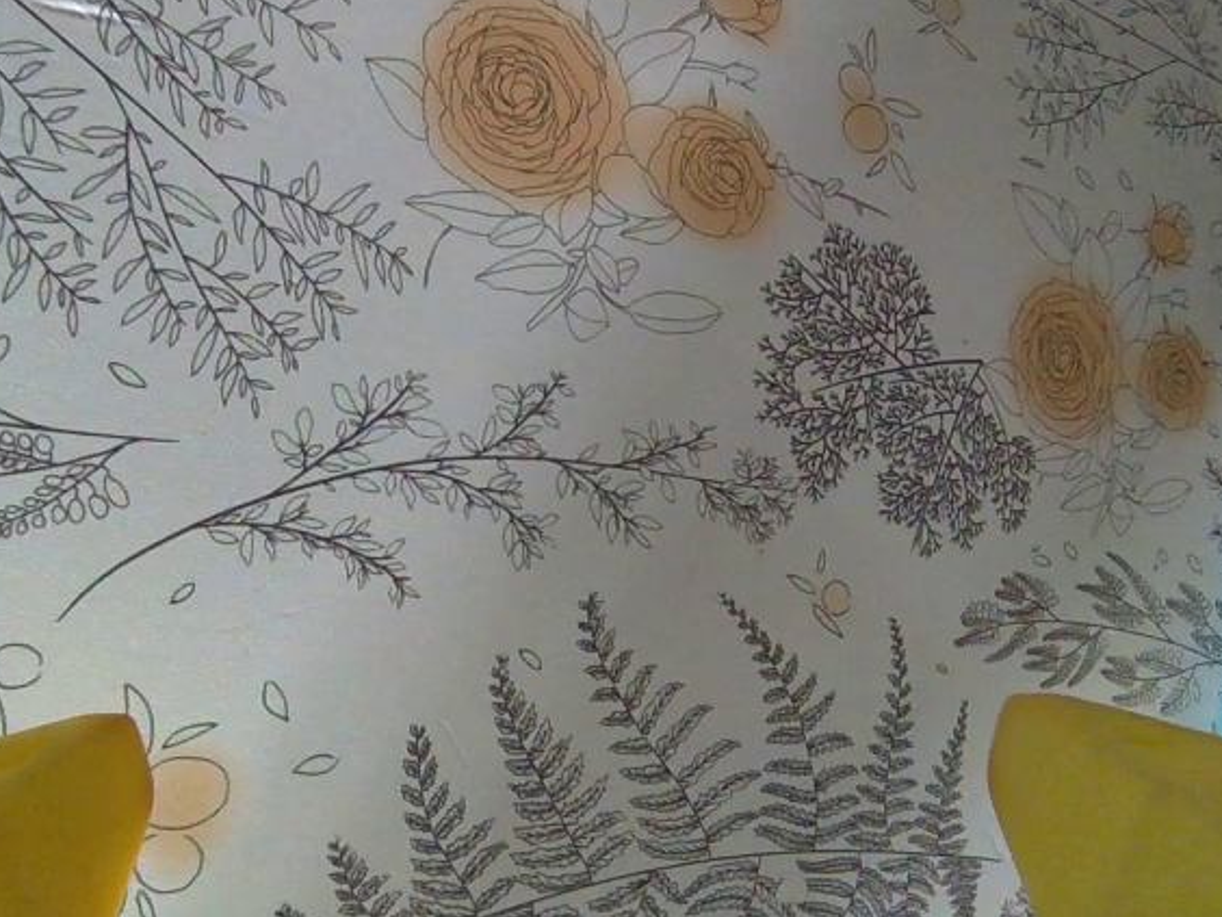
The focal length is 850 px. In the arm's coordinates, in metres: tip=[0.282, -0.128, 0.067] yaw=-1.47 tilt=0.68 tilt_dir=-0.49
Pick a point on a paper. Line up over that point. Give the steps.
Paper: pixel (560, 382)
Where the gripper would land: (436, 671)
Gap right in the picture ~ 0.023 m
Gap up in the picture ~ 0.050 m
Picture right, in the arm's axes = (cos(yaw), sin(yaw)) = (cos(-1.47), sin(-1.47)) = (0.101, -0.995)
Picture up, in the arm's axes = (-sin(yaw), cos(yaw)) = (0.995, 0.101)
Move = gap right * picture right + gap up * picture up = 0.023 * (0.101, -0.995) + 0.050 * (0.995, 0.101) = (0.052, -0.018) m
Goal = tip + move = (0.282, -0.128) + (0.052, -0.018) = (0.334, -0.146) m
Length of the move = sqrt(0.052**2 + (-0.018)**2) = 0.055 m
Lined up already (within 0.02 m)? 0.055 >= 0.02, so no
